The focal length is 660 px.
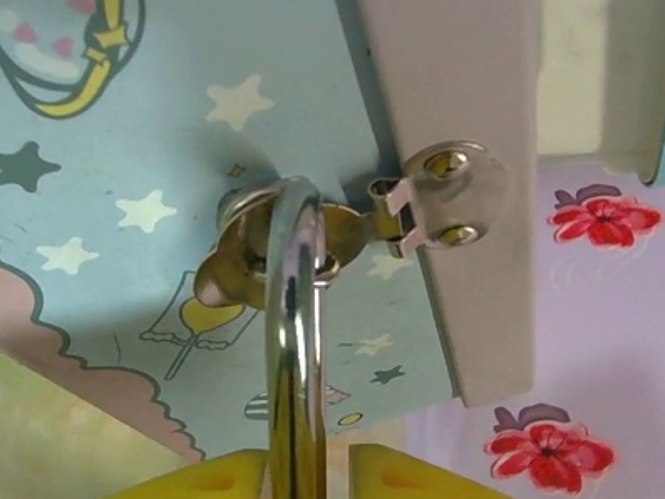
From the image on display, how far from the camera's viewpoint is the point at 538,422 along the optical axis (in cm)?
68.2

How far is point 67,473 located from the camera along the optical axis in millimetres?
158

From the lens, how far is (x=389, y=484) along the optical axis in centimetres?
7.9

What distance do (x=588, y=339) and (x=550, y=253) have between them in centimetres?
10.9

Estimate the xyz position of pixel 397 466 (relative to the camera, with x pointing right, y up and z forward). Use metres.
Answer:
(0.008, -0.028, 0.085)

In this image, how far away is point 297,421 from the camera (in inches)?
2.55

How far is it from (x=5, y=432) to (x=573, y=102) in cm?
23.2

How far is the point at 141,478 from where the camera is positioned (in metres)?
0.190

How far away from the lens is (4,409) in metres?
0.138

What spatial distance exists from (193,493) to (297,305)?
0.093ft

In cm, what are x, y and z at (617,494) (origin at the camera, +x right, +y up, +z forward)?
(26.8, -23.1, 63.4)

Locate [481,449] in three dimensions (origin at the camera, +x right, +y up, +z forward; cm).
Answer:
(15.1, -20.4, 68.1)

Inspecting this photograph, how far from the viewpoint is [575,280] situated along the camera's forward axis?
2.453 feet

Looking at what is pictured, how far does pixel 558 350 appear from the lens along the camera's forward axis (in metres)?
0.714

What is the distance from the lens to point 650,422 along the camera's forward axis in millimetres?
659

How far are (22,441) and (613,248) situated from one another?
0.724 metres
